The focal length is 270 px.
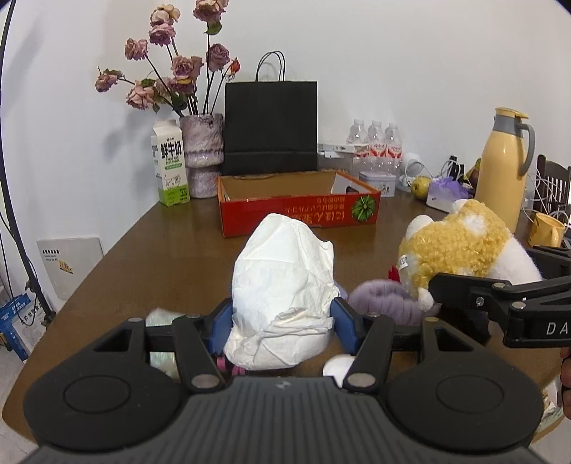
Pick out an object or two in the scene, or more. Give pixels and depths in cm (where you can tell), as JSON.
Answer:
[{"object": "yellow thermos", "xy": [503, 164], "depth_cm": 44.7}, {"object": "black paper bag", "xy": [271, 126], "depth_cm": 67.0}, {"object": "milk carton", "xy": [171, 167], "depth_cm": 64.5}, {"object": "red cardboard tray", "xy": [299, 213]}, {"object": "mottled purple vase", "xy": [202, 153], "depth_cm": 67.0}, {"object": "yellow mug", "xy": [546, 228]}]

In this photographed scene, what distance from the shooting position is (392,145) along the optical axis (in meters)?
0.774

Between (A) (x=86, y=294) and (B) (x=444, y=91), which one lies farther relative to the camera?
(B) (x=444, y=91)

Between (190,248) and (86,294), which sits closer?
(86,294)

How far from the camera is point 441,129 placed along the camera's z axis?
0.799 m

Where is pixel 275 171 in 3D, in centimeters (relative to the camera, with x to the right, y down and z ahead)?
(-2.4, -18.2, 71.9)

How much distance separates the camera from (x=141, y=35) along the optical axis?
23.09 inches

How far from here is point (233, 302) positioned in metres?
0.140

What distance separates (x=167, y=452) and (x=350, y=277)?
35.5cm

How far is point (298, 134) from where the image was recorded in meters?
0.681

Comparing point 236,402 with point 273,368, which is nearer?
point 236,402

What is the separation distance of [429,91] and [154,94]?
2.887 feet

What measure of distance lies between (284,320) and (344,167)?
0.681 m

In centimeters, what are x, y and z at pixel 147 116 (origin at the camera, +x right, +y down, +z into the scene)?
(-44.3, -39.3, 71.5)

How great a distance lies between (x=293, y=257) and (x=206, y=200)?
1.958 ft

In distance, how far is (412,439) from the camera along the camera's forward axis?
0.037 m

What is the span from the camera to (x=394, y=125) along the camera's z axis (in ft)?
2.485

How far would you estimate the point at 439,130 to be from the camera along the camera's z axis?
0.800m
